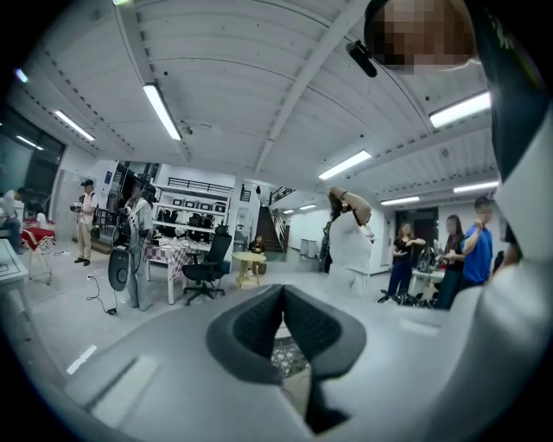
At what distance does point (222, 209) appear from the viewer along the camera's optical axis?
2.862m

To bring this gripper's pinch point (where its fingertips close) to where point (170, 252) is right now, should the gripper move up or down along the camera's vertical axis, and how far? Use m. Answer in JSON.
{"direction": "down", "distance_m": 0.342}

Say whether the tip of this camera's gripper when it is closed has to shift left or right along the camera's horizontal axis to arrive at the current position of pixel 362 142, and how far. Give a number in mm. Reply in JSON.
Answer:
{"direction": "right", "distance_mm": 1470}

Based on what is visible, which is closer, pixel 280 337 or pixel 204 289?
pixel 280 337

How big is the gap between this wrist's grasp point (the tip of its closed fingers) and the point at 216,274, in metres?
1.945

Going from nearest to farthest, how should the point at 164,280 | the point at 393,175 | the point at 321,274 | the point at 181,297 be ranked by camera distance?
1. the point at 181,297
2. the point at 164,280
3. the point at 393,175
4. the point at 321,274

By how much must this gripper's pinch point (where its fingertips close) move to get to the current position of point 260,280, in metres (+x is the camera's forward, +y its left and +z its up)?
(2.765, 0.429, -1.337)

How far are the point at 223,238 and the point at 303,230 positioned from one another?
4132 millimetres

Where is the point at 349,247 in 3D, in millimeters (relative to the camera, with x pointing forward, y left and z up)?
(868, -514, -193)

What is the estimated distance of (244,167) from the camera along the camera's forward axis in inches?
134.94

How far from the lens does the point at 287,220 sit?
5.787m

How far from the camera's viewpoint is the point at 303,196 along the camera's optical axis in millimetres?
5059

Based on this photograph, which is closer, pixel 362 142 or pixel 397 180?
pixel 362 142

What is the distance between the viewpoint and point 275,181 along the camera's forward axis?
3.722 meters

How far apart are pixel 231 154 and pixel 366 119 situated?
2829mm

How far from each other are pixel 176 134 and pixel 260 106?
1416 mm

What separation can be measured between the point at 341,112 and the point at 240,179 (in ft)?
9.125

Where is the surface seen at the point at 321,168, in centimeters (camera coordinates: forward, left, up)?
(308.4, -109.5, 132.1)

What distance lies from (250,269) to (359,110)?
12.527 feet

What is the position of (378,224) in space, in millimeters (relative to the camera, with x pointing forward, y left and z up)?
(4086, -3623, -118)

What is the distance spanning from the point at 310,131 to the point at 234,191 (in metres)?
2.323

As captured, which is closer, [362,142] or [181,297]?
[181,297]

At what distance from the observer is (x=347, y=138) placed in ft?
6.142

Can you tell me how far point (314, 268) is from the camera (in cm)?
437.4

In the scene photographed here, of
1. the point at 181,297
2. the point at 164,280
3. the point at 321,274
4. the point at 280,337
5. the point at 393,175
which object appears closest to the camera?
the point at 280,337

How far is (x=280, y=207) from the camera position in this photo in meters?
5.694

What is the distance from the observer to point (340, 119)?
59.82 inches
